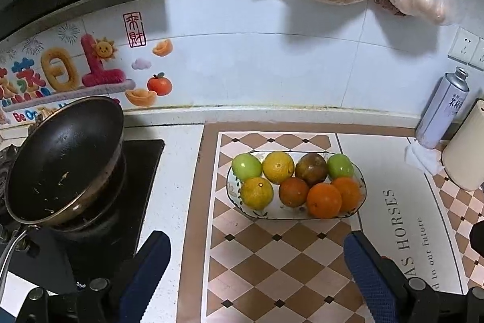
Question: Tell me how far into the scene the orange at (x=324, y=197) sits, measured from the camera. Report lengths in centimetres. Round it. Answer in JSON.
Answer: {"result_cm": 40}

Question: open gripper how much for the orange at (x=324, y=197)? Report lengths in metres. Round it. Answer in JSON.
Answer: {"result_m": 0.06}

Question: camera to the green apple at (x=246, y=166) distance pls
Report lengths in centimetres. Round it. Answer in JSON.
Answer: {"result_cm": 46}

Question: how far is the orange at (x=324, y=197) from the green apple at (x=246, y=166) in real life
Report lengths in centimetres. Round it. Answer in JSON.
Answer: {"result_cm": 15}

